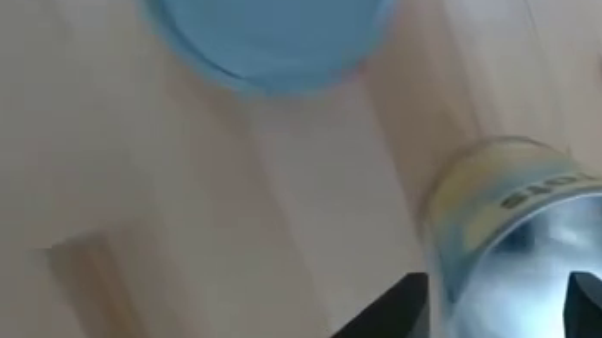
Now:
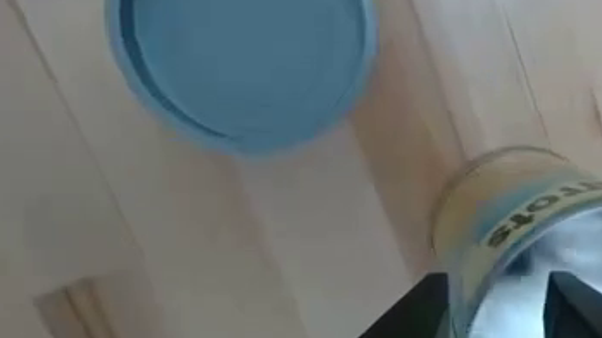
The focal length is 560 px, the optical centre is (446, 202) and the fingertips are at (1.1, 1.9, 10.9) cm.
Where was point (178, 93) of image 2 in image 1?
[193, 28]
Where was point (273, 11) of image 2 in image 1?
out of view
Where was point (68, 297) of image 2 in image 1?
[79, 251]
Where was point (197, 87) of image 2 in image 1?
[215, 21]
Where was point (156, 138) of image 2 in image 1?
[171, 80]
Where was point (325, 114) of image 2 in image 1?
[338, 65]
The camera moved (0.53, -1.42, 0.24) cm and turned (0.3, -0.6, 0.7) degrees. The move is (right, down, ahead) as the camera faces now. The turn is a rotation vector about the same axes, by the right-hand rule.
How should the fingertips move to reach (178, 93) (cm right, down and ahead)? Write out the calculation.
Same point in image 1: (193, 28)
Lens distortion: small
With the camera's turn undone = (193, 28) rotated by (-0.3, 0.6, -0.7) degrees = (198, 35)
Shift in y = 35 - 93 = -58 px
Pixels from centre = 35 - 202 = -167 px
Depth = (focal length * move down - pixels from centre * move ahead) / shift = (560 * (-1.42) - (-167) * 0.24) / (-58) = (-795.2 - (-40.08)) / (-58) = -755.12 / (-58) = 13.0 cm
Right of the camera = (x - centre x) * depth / focal length = (178 - 446) * 13.0 / 560 = -6.2 cm
Down from the camera = (y - centre y) * depth / focal length = (93 - 202) * 13.0 / 560 = -2.5 cm
Offset = (right, down, depth) - fingertips = (-6.2, -2.5, 13.0) - (1.1, 1.9, 10.9) = (-7.3, -4.4, 2.1) cm
Between the fingers? no
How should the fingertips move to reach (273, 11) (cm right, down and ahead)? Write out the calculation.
Same point in image 1: out of view, so can't triangulate
Depth ~ 13.4 cm
Right of the camera = (x - centre x) * depth / focal length = (273 - 446) * 13.4 / 560 = -4.1 cm
Down from the camera = (y - centre y) * depth / focal length = (11 - 202) * 13.4 / 560 = -4.6 cm
Offset = (right, down, depth) - fingertips = (-4.1, -4.6, 13.4) - (1.1, 1.9, 10.9) = (-5.2, -6.5, 2.5) cm
Between the fingers? no
